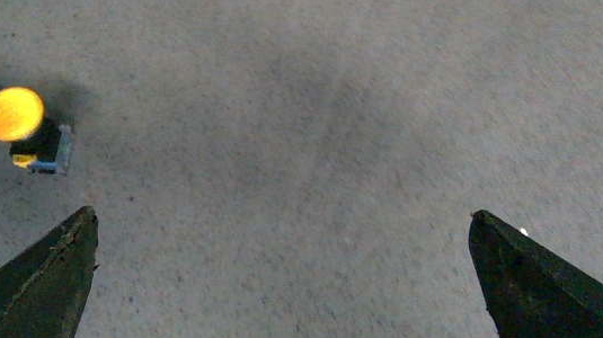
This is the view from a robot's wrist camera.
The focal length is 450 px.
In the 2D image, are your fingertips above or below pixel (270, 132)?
below
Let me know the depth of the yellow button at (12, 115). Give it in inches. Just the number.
11.4
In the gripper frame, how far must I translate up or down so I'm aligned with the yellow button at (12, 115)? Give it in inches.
2.8 down
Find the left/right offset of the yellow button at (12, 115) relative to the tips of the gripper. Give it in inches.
6.3 left
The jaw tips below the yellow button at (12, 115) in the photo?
yes
